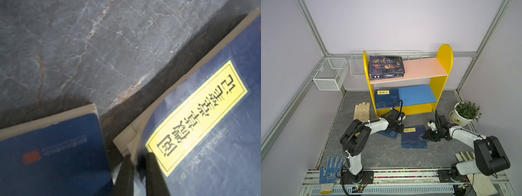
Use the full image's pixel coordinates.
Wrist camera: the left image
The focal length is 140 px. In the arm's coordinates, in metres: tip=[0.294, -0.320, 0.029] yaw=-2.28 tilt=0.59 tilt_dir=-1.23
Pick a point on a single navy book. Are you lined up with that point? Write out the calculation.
Single navy book: at (19, 165)
Spot straight below the gripper: (136, 163)
Gap right in the image ≈ -0.062 m
Gap up in the image ≈ 0.012 m
Image right, in the arm's axes = (cos(yaw), sin(yaw)) = (cos(-2.28), sin(-2.28)) = (-0.651, -0.759)
Image up, in the arm's axes = (-sin(yaw), cos(yaw)) = (0.759, -0.651)
Move = gap right · image right + gap up · image up = -0.062 · (-0.651, -0.759) + 0.012 · (0.759, -0.651) = (0.049, 0.039) m
Goal = tip + move = (0.294, -0.320) + (0.049, 0.039) = (0.343, -0.281) m
Length of the move = √(0.049² + 0.039²) = 0.063 m
Lined up (within 0.02 m)? 0.063 ≥ 0.02, so no
